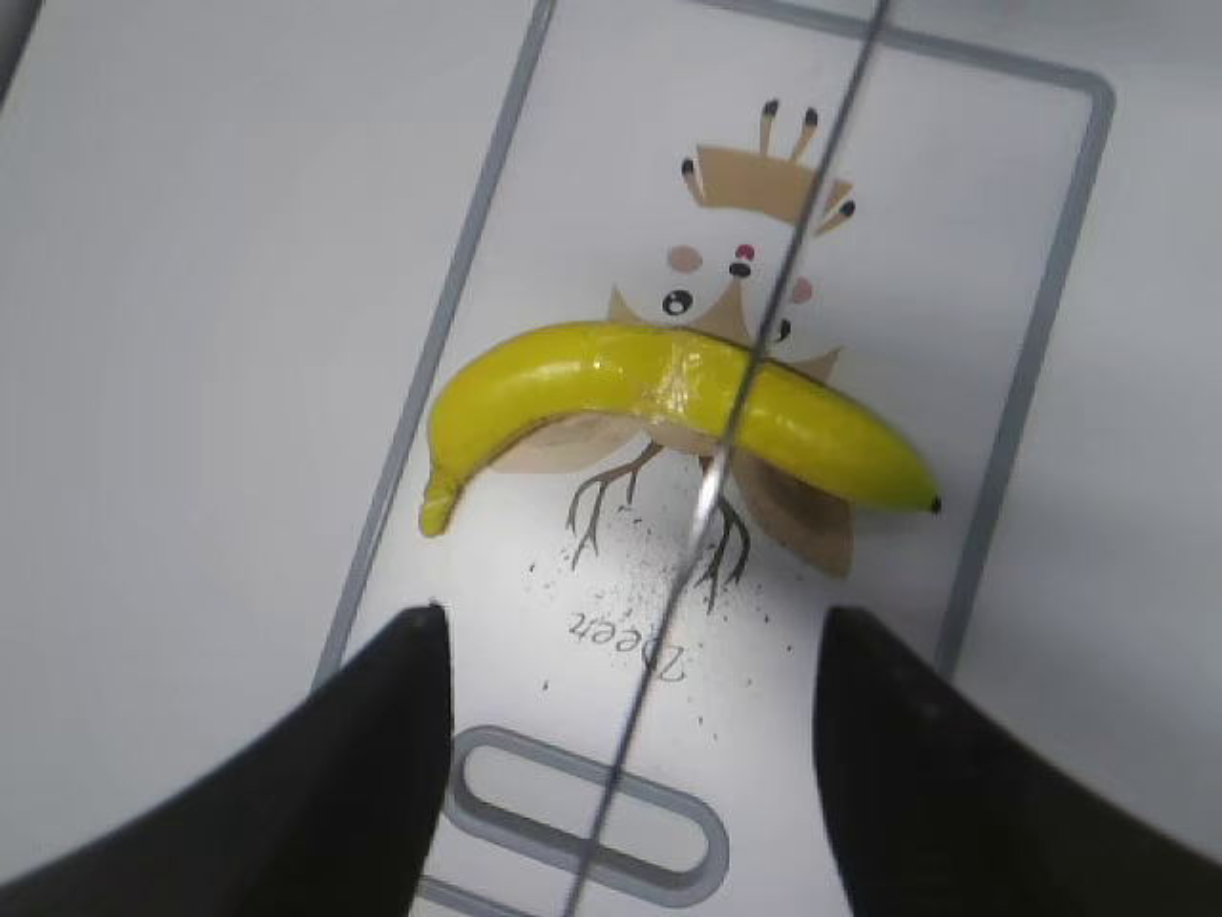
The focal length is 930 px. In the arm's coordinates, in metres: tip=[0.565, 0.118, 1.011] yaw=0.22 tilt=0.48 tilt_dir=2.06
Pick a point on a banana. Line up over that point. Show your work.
Banana: pixel (663, 377)
Spot straight below the gripper: (708, 584)
Gap right in the image ≈ -0.014 m
Gap up in the image ≈ 0.074 m
Image right, in the arm's axes = (cos(yaw), sin(yaw)) = (cos(0.22), sin(0.22)) = (0.976, 0.218)
Image up, in the arm's axes = (-sin(yaw), cos(yaw)) = (-0.218, 0.976)
Move = gap right * image right + gap up * image up = -0.014 * (0.976, 0.218) + 0.074 * (-0.218, 0.976) = (-0.030, 0.069) m
Goal = tip + move = (0.565, 0.118) + (-0.030, 0.069) = (0.535, 0.187) m
Length of the move = sqrt((-0.030)^2 + 0.069^2) = 0.075 m
Already lined up (within 0.02 m)? 0.075 >= 0.02, so no
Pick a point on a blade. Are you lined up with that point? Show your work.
Blade: pixel (821, 190)
Spot straight below the gripper: (708, 584)
Gap right in the image ≈ 0.043 m
Gap up in the image ≈ 0.149 m
Image right, in the arm's axes = (cos(yaw), sin(yaw)) = (cos(0.22), sin(0.22)) = (0.976, 0.218)
Image up, in the arm's axes = (-sin(yaw), cos(yaw)) = (-0.218, 0.976)
Move = gap right * image right + gap up * image up = 0.043 * (0.976, 0.218) + 0.149 * (-0.218, 0.976) = (0.009, 0.155) m
Goal = tip + move = (0.565, 0.118) + (0.009, 0.155) = (0.574, 0.273) m
Length of the move = sqrt(0.009^2 + 0.155^2) = 0.155 m
Lined up (within 0.02 m)? 0.155 >= 0.02, so no
